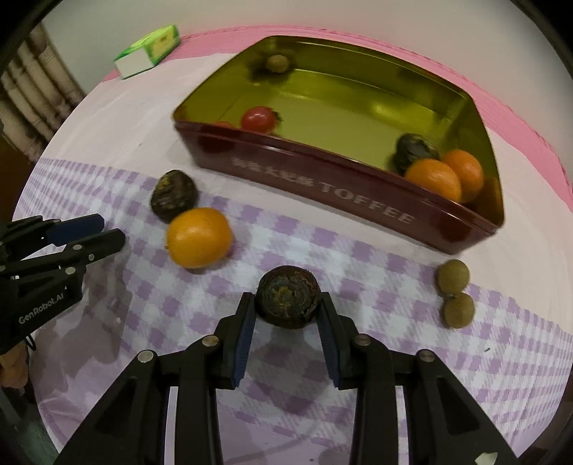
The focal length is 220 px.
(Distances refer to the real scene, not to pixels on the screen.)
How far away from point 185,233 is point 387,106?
8.88 inches

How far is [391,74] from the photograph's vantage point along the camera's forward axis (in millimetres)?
165

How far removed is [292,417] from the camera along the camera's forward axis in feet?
0.344

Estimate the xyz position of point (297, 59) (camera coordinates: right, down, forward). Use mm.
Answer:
(15, -217, 194)

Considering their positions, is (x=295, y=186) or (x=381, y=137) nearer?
(x=295, y=186)

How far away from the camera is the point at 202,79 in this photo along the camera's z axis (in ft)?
0.715

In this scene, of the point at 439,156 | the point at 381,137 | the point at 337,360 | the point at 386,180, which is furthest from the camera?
the point at 381,137

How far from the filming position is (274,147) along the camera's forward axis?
112 mm

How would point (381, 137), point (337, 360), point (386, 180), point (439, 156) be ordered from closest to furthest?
point (337, 360)
point (386, 180)
point (439, 156)
point (381, 137)

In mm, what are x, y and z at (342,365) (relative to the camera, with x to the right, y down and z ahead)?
(20, 43, 67)

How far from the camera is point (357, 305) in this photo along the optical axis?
4.93 inches

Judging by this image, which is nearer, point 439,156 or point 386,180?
point 386,180

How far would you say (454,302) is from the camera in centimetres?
10.6

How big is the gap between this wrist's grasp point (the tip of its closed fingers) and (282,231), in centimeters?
4.6

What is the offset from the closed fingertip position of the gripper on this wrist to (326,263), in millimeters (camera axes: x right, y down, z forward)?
(24, -24, 6)

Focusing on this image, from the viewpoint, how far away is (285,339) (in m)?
0.122

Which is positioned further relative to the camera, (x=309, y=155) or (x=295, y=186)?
(x=295, y=186)

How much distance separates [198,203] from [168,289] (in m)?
0.066

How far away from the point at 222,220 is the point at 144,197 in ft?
0.313

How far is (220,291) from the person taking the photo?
13.3 centimetres

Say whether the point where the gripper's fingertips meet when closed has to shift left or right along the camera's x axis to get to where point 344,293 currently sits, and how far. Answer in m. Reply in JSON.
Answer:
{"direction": "right", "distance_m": 0.035}

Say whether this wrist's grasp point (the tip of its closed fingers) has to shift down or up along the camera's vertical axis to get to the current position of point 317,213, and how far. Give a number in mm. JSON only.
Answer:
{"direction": "up", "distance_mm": 56}

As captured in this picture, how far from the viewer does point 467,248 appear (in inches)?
4.47

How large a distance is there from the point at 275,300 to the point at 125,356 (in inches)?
5.15

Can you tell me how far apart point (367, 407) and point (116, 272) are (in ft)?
0.615

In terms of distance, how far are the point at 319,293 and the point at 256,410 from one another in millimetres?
86

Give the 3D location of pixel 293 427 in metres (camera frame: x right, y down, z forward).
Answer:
(0.005, 0.115, 0.102)
